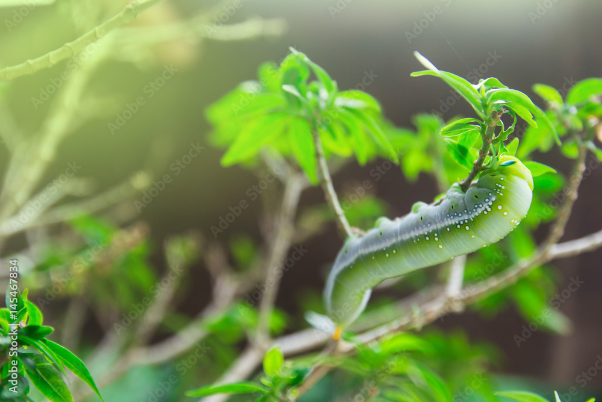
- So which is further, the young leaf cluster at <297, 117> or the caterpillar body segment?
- The young leaf cluster.
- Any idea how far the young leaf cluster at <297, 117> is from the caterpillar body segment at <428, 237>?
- About 7 cm.
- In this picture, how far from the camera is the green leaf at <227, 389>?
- About 15 cm.
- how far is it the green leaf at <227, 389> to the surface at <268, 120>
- About 10 cm.
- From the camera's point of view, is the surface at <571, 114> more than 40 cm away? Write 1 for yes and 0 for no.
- 0
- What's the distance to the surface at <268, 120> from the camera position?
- About 18 cm.
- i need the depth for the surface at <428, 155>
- About 24 cm.
